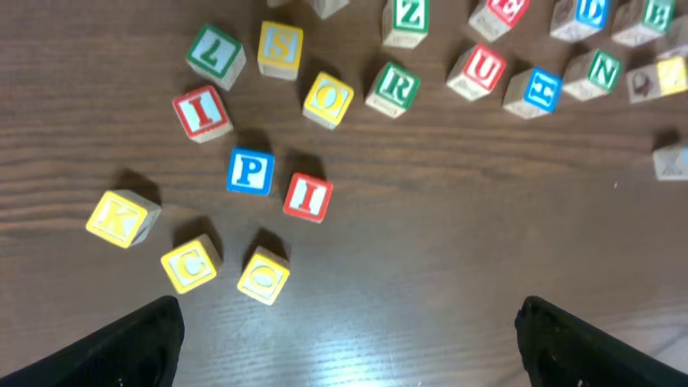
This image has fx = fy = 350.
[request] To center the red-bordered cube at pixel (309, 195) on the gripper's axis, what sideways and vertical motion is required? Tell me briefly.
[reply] Move 1.1 inches left and 1.7 inches down.
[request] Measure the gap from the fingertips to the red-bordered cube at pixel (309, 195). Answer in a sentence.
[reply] The gap from the gripper tips to the red-bordered cube at pixel (309, 195) is around 6.7 inches.
